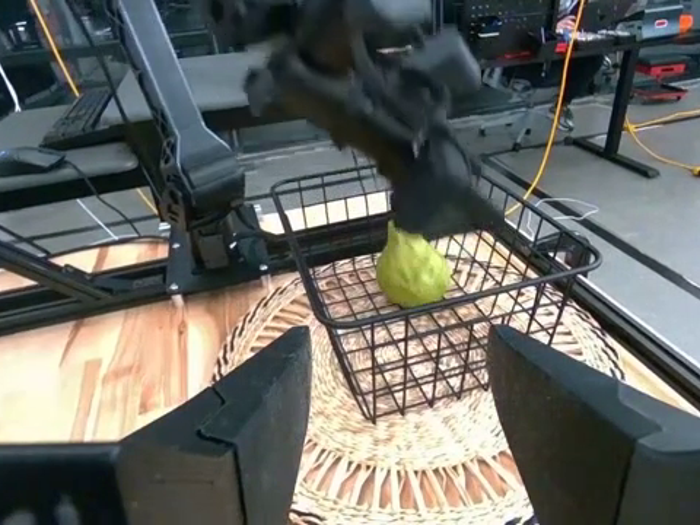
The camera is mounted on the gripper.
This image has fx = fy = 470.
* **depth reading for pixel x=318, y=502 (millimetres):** 334
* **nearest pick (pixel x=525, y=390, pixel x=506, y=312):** pixel x=525, y=390
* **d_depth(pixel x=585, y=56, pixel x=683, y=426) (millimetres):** 2378
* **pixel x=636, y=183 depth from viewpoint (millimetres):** 2642
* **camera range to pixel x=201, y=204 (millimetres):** 524
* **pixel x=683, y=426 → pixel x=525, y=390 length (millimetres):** 28
